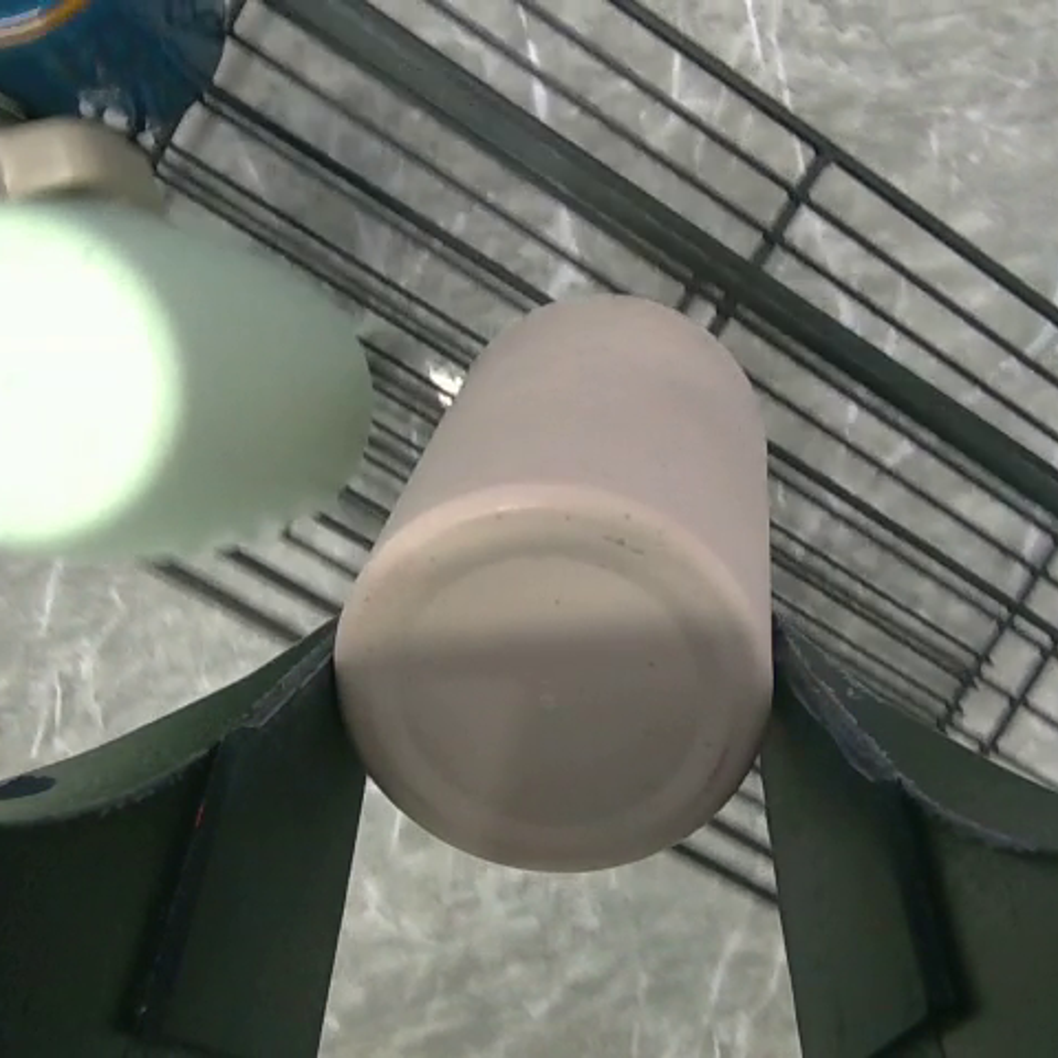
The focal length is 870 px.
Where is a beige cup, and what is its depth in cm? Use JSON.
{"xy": [567, 638], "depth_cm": 11.3}
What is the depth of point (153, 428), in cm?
13.2
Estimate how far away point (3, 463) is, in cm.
12.9
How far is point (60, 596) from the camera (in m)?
0.368
